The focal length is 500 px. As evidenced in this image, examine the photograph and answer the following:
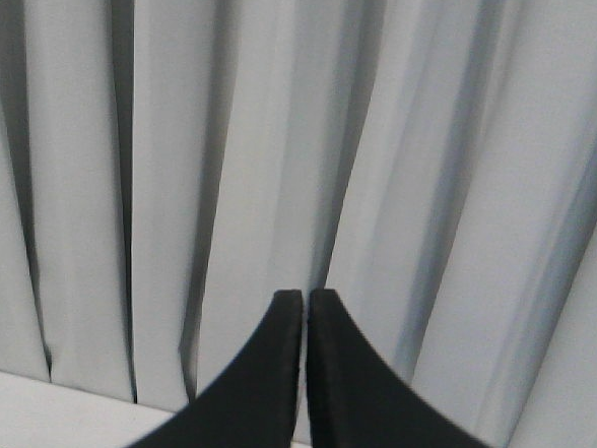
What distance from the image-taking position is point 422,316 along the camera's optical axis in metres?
0.55

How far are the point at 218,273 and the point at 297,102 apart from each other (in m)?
0.20

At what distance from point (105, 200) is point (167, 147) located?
0.10m

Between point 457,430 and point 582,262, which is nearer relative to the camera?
point 457,430

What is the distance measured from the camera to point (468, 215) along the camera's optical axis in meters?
0.48

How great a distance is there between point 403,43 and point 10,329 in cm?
57.8

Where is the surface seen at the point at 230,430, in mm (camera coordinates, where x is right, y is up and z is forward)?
(-8, -25, 63)

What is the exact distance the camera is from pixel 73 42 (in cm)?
47.4

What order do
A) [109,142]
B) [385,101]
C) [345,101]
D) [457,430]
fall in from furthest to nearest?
[109,142] > [345,101] > [385,101] > [457,430]

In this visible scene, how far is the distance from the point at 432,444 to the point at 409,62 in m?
0.41

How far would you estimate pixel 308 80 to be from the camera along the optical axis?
17.87 inches

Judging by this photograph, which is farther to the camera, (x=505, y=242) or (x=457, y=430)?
(x=505, y=242)

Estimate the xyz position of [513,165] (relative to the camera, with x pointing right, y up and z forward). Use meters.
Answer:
(0.192, 0.053, 0.447)

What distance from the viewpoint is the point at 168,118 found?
0.48 metres

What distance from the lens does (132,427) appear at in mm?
630

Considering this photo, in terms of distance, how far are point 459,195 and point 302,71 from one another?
19.6 cm

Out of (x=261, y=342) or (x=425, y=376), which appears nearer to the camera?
(x=261, y=342)

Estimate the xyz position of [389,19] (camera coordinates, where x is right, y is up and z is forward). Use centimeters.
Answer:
(8.1, 18.1, 43.8)

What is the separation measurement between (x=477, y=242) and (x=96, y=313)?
437 mm

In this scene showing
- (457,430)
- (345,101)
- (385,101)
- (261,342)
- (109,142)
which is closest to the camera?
(457,430)

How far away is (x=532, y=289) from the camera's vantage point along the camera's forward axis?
49.9 cm

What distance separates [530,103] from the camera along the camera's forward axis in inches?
16.96

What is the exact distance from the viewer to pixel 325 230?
0.53 metres
